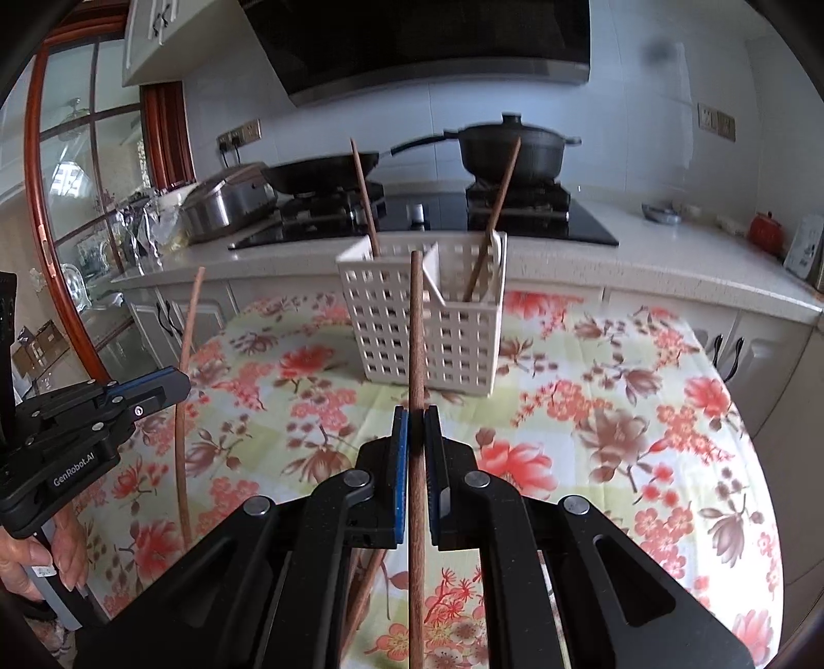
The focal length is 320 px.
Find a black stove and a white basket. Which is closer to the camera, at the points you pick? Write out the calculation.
Black stove: at (545, 212), depth ~ 55.2 cm
White basket: at (462, 331), depth ~ 28.4 cm
Comparison: 28.4 < 55.2
Answer: white basket
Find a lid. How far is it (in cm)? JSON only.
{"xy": [236, 173], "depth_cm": 78.0}
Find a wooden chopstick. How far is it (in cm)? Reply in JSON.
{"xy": [479, 263], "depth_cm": 30.9}
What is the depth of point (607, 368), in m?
0.333
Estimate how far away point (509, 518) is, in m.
0.063
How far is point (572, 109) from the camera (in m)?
0.663
